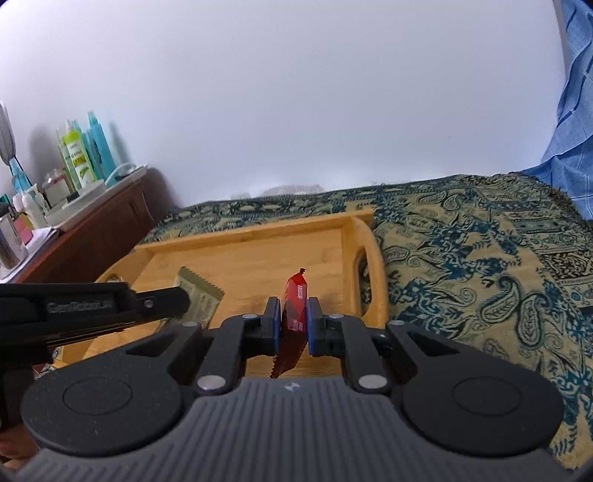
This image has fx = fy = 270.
- Along the viewing direction, how far away is the spot at <429, 142>? Measure in centimetres. Number only.
= 47.2
- Estimate, in the real 3D scene, the distance from the spot at <477, 292> to the spot at <429, 142>. Measure in centimetres. Number only.
= 36.4
- The spot at <477, 292> and the spot at <102, 40>: which of them is farther from the lens?
= spot at <102, 40>
- Estimate the camera's range to the spot at <415, 74>. Measure in centimetres. Number only.
= 40.9
